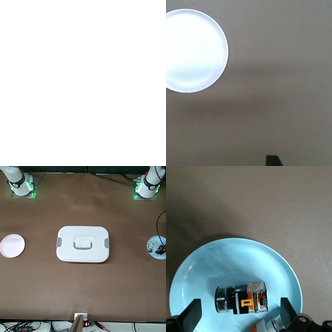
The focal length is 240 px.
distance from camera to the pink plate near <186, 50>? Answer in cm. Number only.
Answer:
52
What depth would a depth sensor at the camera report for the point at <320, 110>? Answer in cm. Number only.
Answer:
61
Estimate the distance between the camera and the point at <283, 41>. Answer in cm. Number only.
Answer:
55
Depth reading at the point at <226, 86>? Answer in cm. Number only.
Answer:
56
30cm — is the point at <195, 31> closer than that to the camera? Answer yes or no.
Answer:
no
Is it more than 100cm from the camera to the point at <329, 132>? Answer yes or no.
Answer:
no
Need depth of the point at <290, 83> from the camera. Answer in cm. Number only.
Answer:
58
